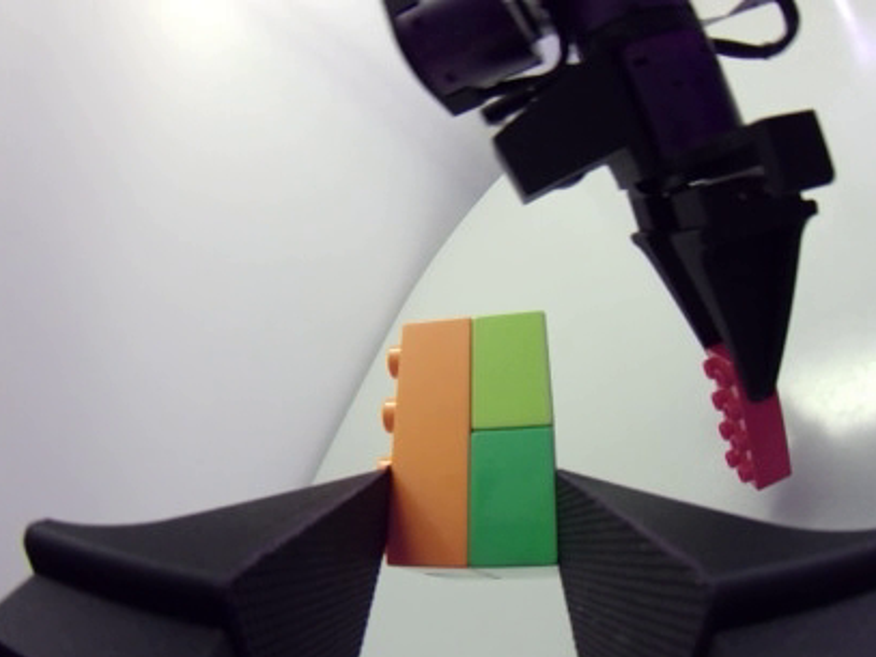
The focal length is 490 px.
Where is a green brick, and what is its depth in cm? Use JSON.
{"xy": [511, 373], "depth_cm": 11.2}
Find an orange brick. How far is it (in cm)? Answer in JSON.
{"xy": [429, 365], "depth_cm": 11.6}
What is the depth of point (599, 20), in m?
0.146
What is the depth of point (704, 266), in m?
0.151
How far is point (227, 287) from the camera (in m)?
0.670
